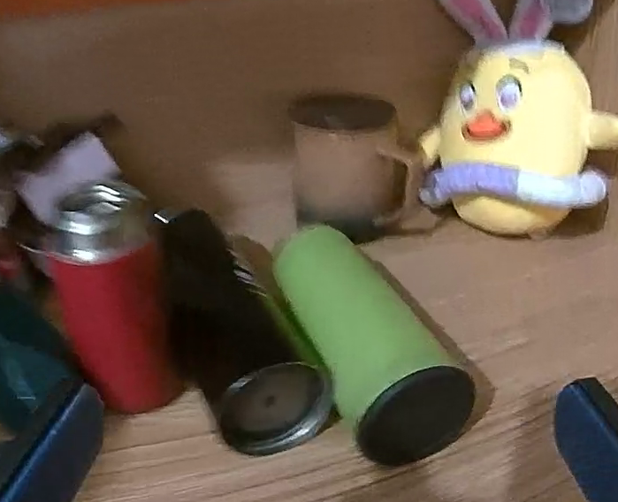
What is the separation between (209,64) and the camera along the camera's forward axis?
446mm

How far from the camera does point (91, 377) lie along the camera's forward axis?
0.939 ft

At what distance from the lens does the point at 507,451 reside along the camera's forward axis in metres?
0.270

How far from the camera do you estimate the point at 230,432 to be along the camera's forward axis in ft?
0.866

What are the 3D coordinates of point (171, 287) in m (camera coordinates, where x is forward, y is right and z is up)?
(0.329, -0.085, -0.023)

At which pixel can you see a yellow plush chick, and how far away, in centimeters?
(521, 140), 41.7 centimeters

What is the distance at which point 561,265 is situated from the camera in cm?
43.9

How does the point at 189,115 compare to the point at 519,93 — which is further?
the point at 189,115

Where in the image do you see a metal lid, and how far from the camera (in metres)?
[272, 406], 0.273 metres

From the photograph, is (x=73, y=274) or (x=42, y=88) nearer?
(x=73, y=274)

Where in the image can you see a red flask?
(107,308)

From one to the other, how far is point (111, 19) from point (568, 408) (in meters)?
0.431

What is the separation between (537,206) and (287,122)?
23.6 centimetres

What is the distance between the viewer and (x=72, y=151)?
0.371 m

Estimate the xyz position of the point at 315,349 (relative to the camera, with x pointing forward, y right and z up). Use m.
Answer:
(0.308, 0.003, -0.056)

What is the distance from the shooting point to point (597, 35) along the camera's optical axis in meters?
0.434

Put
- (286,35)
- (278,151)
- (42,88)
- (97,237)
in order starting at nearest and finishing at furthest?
(97,237) < (42,88) < (286,35) < (278,151)

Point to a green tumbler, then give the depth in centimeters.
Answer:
[372, 344], 26.8 centimeters

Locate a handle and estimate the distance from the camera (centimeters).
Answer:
(409, 186), 42.4 centimeters

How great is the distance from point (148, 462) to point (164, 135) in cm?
29.2

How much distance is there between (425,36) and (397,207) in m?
0.182

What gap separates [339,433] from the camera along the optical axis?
0.952 feet
